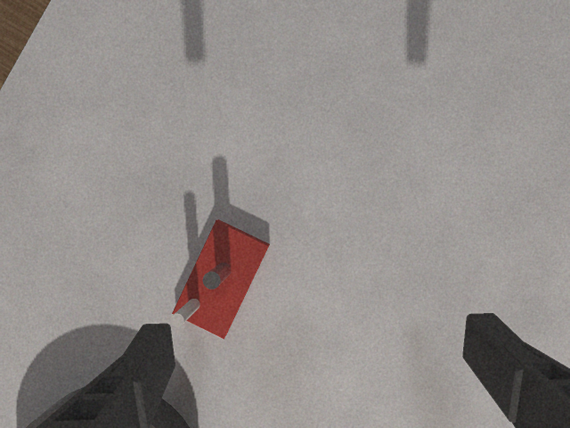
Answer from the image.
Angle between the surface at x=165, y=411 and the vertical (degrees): 0
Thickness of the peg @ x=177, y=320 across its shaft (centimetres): 0.7
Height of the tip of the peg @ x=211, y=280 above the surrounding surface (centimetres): 3.0
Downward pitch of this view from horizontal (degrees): 87
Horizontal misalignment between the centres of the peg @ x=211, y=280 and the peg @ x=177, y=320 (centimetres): 2.7
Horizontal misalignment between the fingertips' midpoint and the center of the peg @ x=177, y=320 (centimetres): 6.9
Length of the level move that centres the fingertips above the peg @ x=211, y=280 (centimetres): 5.3
